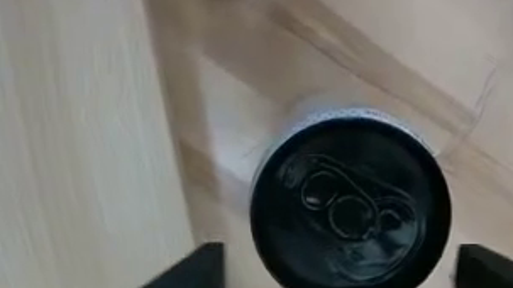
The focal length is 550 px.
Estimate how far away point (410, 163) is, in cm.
14.9
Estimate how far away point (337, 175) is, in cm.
14.9
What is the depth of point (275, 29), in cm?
29.0
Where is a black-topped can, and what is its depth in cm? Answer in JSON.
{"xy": [347, 210], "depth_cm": 15.1}
